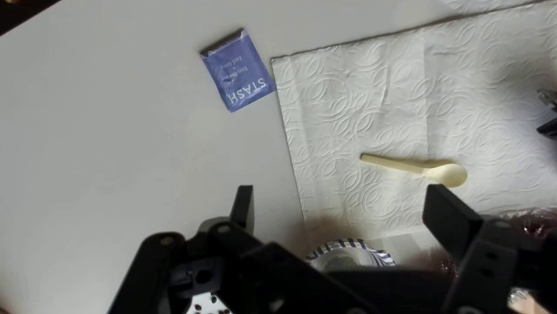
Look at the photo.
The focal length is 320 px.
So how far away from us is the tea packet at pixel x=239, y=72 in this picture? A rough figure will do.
0.37 meters.

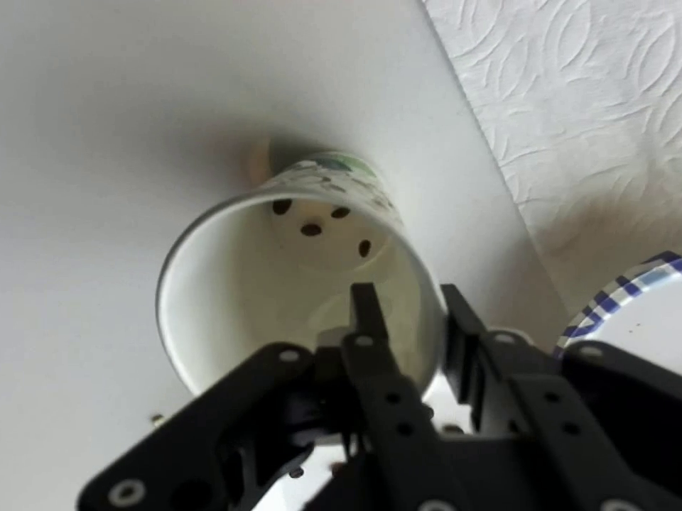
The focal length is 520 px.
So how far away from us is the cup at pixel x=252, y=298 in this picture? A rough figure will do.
0.20 meters.

